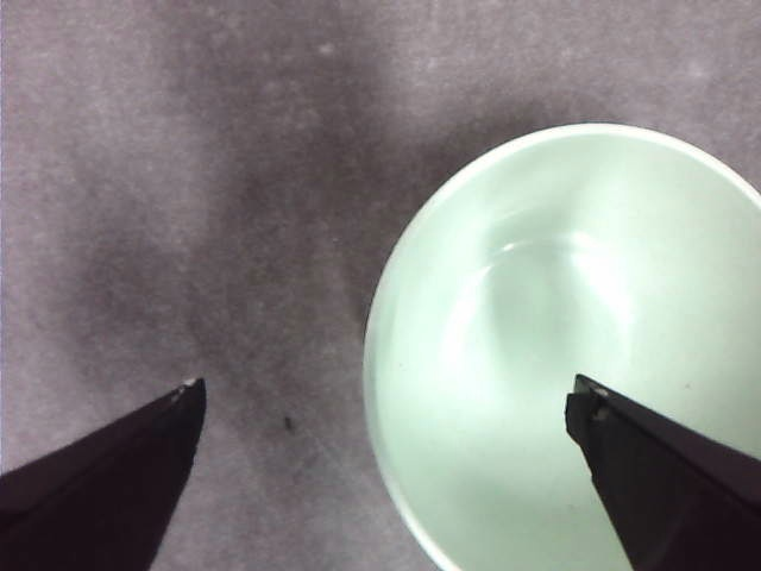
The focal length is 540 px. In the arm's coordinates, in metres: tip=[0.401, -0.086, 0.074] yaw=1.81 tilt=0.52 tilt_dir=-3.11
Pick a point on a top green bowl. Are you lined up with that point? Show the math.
Top green bowl: at (592, 250)
Where the gripper would land: (384, 393)
Gap right in the image ~ 0.081 m
Gap up in the image ~ 0.049 m
Image right, in the arm's axes = (cos(yaw), sin(yaw)) = (cos(1.81), sin(1.81)) = (-0.237, 0.972)
Image up, in the arm's axes = (-sin(yaw), cos(yaw)) = (-0.972, -0.237)
Move = gap right * image right + gap up * image up = 0.081 * (-0.237, 0.972) + 0.049 * (-0.972, -0.237) = (-0.067, 0.067) m
Goal = tip + move = (0.401, -0.086) + (-0.067, 0.067) = (0.334, -0.019) m
Length of the move = sqrt((-0.067)**2 + 0.067**2) = 0.095 m
Lined up (within 0.02 m)? 0.095 >= 0.02, so no
